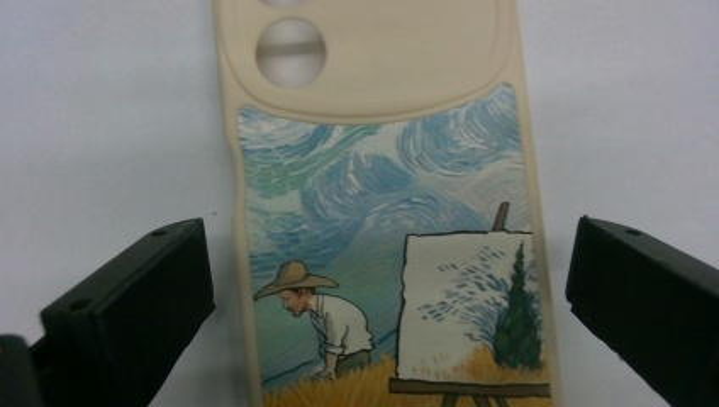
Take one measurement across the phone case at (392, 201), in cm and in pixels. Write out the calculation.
Actual span ≈ 8.4 cm
Edge pixels: (236, 216), (537, 188)
Apparent span = √((537 − 236)² + (216 − 188)²) = 302 px
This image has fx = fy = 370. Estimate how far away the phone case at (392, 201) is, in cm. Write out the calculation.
Depth = focal length × actual span ÷ apparent span = 370 × 8.4 ÷ 302 = 10.3 cm
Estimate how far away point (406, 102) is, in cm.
10.1
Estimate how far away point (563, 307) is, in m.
0.11
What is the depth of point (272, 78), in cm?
10.2
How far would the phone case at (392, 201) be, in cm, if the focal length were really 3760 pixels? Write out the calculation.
Depth = focal length × actual span ÷ apparent span = 3760 × 8.4 ÷ 302 = 104.6 cm
